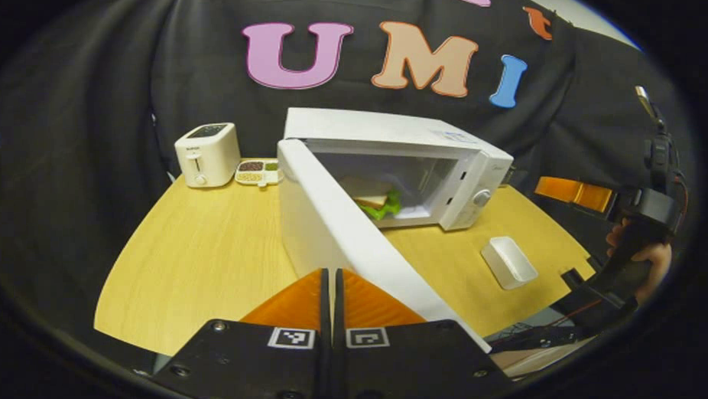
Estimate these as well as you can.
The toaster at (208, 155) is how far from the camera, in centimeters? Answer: Roughly 49.8 centimeters
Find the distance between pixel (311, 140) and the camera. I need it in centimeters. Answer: Roughly 30.9 centimeters
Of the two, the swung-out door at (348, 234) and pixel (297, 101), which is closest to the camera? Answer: The swung-out door at (348, 234)
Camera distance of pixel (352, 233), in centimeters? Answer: Roughly 16.3 centimeters
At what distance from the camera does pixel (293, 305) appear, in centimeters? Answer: Roughly 10.2 centimeters
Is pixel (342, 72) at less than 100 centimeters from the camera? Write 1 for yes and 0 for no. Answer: 1
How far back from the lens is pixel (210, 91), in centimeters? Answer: Roughly 59.1 centimeters
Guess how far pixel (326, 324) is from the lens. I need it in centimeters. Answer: Roughly 8.8 centimeters
